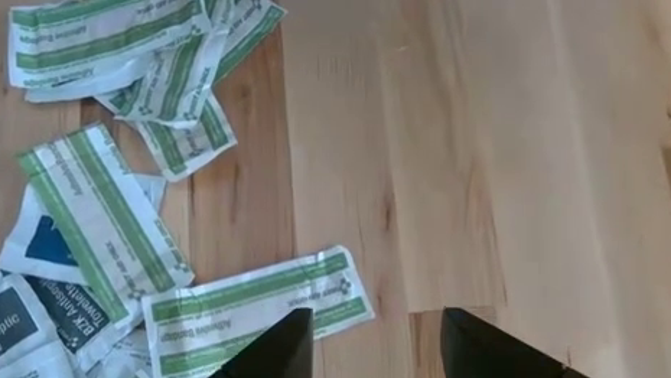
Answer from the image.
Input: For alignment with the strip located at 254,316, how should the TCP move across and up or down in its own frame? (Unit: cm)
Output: left: 4.4; down: 3.6
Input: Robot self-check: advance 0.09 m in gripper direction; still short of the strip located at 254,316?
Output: no
